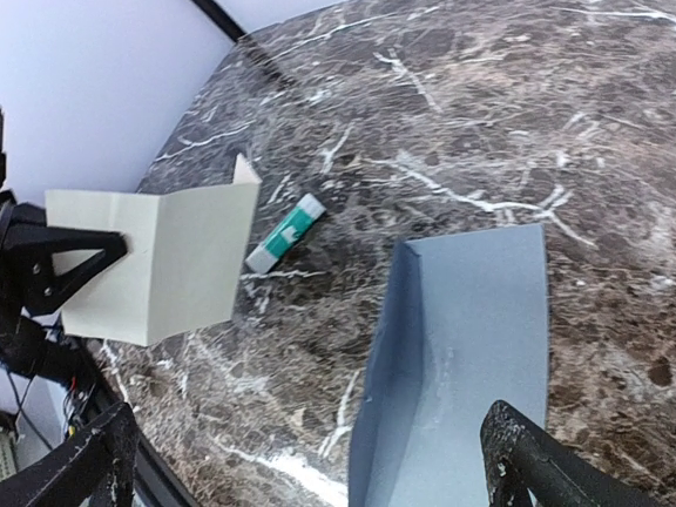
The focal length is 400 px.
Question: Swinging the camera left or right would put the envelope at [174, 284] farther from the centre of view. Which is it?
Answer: right

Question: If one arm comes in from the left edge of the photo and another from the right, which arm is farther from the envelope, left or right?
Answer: right

